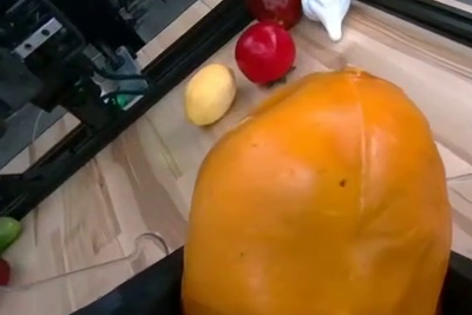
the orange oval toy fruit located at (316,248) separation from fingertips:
1.7 inches
